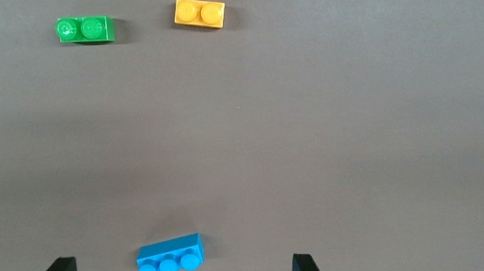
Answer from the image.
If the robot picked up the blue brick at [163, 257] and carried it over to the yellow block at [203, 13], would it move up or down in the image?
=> up
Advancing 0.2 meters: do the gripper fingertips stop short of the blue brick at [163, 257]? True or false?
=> true
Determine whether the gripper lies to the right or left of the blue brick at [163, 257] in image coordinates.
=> right
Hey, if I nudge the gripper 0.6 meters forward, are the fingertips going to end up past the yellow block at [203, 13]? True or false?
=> true
